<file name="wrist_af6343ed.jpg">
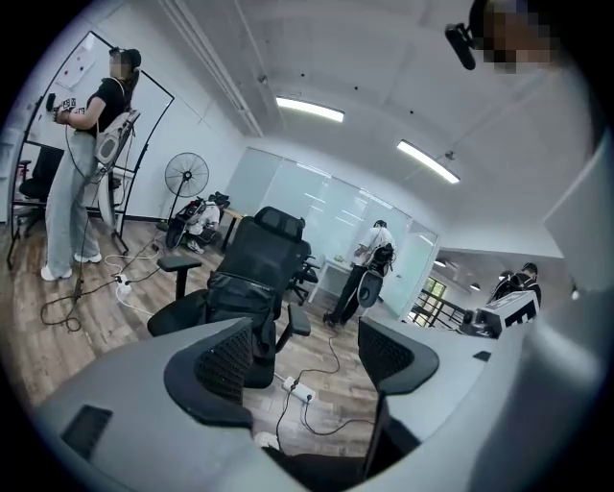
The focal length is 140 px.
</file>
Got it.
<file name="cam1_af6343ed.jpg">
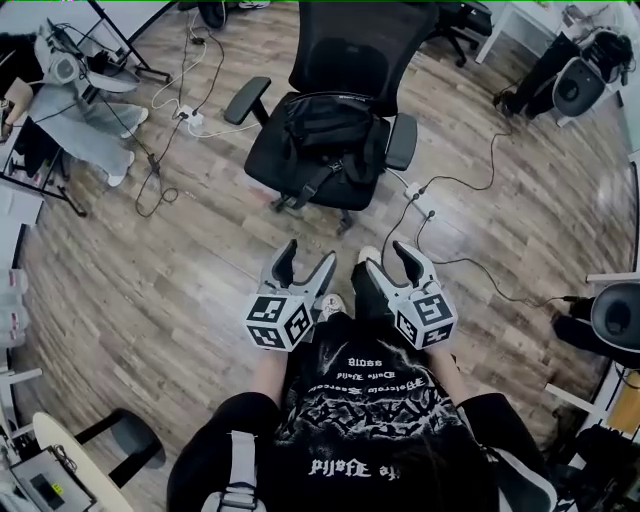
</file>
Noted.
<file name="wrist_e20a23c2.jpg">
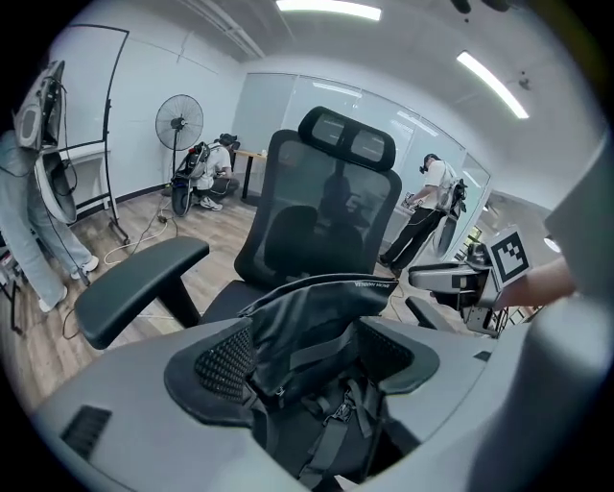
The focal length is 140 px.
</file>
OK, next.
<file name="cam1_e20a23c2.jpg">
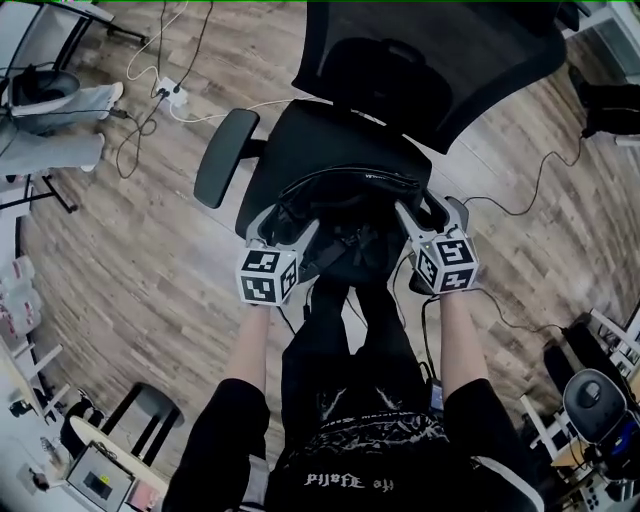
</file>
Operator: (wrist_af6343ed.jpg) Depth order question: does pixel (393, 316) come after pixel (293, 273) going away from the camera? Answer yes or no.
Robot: yes
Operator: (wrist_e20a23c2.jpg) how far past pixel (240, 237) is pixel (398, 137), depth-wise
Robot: 0.54 meters farther.
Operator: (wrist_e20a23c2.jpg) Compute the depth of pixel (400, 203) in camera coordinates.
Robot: Looks like 1.89 meters.
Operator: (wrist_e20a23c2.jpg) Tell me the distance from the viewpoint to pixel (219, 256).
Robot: About 1.06 meters from the camera.
